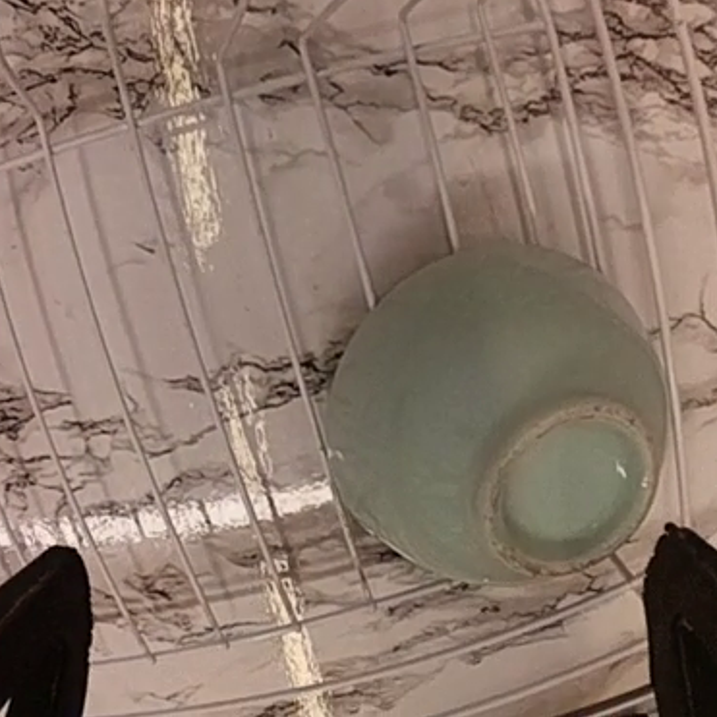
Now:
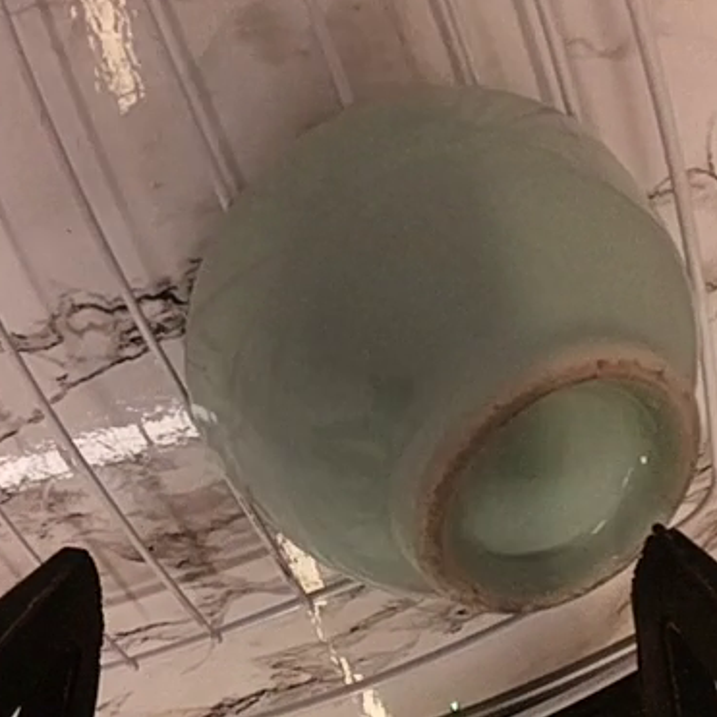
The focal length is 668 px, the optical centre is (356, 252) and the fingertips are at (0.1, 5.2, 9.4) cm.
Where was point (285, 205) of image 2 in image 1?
[413, 306]
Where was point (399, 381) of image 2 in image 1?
[479, 414]
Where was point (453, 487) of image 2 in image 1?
[507, 485]
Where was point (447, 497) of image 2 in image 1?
[503, 491]
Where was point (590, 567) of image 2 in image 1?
[586, 553]
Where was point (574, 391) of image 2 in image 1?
[580, 427]
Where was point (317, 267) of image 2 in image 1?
[437, 346]
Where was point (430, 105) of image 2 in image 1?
[506, 254]
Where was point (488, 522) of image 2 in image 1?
[527, 513]
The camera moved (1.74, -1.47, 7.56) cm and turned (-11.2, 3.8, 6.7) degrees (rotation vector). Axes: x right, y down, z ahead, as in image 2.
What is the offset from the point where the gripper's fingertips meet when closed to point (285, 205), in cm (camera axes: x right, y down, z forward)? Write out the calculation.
In image 1: (413, 306)
Lens distortion: small
With the camera's turn undone = (413, 306) rotated by (11.2, -3.8, -6.7) degrees = (367, 171)
Disparity in x = 367 - 285 = 82 px
Pixels from centre = 367 - 356 = 11 px
Depth = (focal length · move right - pixels from centre · move ahead) / disparity = (668 · 1.74 - 11 · 7.56) / 82 = (1162.32 - 83.16) / 82 = 1079.16 / 82 = 13.2 cm
Right of the camera = (x - centre x) · depth / focal length = (285 - 356) · 13.2 / 668 = -1.4 cm
Down from the camera = (y - centre y) · depth / focal length = (205 - 252) · 13.2 / 668 = -0.9 cm
From the fingertips = (right, down, depth) - fingertips = (-1.4, -0.9, 13.2) - (0.1, 5.2, 9.4) = (-1.5, -6.1, 3.8) cm
Between the fingers? no
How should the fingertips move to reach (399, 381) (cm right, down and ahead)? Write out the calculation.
In image 1: (479, 414)
Lens distortion: small
With the camera's turn undone = (479, 414) rotated by (11.2, -3.8, -6.7) degrees = (441, 267)
Disparity in y = 267 - 381 = -114 px
Pixels from centre = 267 - 252 = 15 px
Depth = (focal length · move down - pixels from centre · move ahead) / disparity = (668 · (-1.47) - 15 · 7.56) / (-114) = (-981.96 - 113.4) / (-114) = -1095.36 / (-114) = 9.6 cm
Right of the camera = (x - centre x) · depth / focal length = (399 - 356) · 9.6 / 668 = 0.6 cm
Down from the camera = (y - centre y) · depth / focal length = (381 - 252) · 9.6 / 668 = 1.9 cm
From the fingertips = (right, down, depth) - fingertips = (0.6, 1.9, 9.6) - (0.1, 5.2, 9.4) = (0.5, -3.3, 0.2) cm
Between the fingers? no
